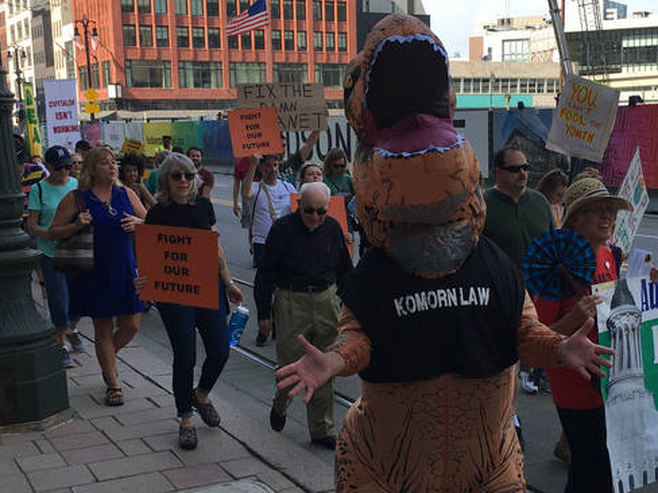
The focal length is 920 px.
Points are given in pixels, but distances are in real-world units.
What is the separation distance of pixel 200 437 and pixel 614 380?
123 inches

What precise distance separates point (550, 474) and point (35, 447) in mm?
3299

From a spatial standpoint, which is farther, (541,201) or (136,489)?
(541,201)

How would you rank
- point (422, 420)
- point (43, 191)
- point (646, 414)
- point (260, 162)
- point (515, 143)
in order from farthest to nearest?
point (515, 143), point (260, 162), point (43, 191), point (646, 414), point (422, 420)

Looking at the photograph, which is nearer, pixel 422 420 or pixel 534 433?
pixel 422 420

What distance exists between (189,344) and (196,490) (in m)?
1.28

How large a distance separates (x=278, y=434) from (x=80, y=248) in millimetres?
2226

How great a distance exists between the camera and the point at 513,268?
3442mm

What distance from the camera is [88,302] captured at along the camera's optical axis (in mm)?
7153

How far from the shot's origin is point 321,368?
117 inches

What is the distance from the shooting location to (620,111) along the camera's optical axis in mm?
22810

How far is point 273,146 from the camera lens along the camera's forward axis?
10.6 metres

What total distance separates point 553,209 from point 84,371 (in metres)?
4.36

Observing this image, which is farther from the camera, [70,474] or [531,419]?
[531,419]

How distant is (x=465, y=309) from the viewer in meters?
3.24

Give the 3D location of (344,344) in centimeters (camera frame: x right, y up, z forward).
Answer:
(5, -34, 318)

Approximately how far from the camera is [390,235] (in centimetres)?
329

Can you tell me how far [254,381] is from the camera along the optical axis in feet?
26.3

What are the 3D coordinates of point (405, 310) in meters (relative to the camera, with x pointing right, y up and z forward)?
(0.27, -0.22, 3.22)

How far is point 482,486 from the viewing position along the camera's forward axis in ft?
10.9

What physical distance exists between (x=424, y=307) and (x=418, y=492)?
0.69 metres

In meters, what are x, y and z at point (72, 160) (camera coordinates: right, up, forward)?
(-2.42, 0.80, 9.08)

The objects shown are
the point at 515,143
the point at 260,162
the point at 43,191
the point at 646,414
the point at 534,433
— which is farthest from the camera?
the point at 515,143
